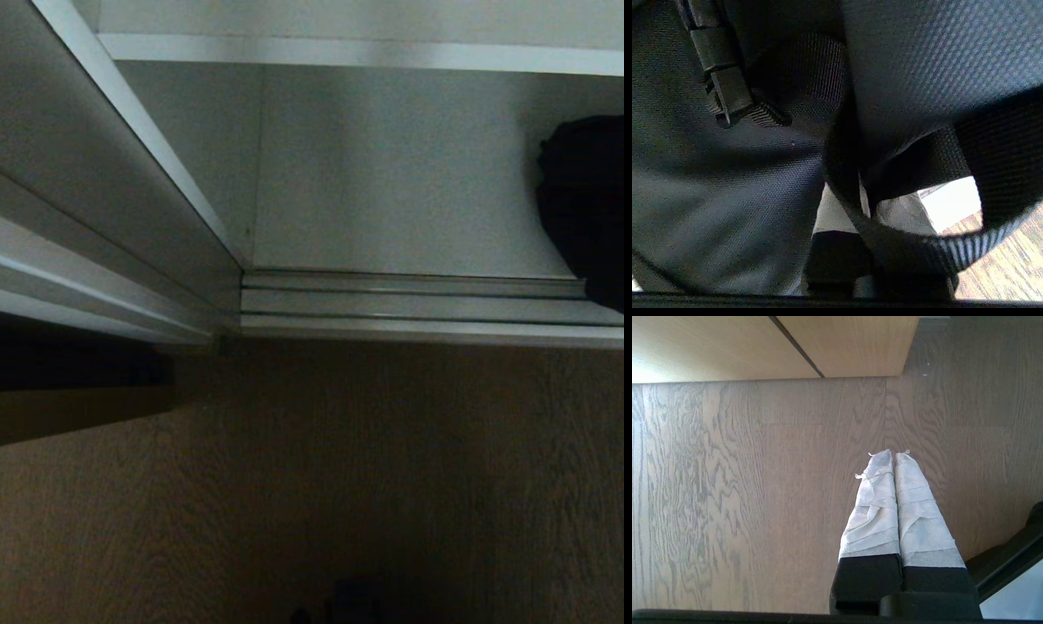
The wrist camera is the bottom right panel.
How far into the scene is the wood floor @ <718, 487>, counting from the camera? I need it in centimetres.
approx. 63.6 cm
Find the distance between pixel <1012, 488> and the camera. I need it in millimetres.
approx. 547 mm
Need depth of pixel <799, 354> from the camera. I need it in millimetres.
approx. 415 mm
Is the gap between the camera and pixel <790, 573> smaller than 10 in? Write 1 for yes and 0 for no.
0
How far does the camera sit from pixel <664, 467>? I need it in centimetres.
approx. 65.0 cm
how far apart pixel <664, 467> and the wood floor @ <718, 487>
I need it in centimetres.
approx. 12.7 cm
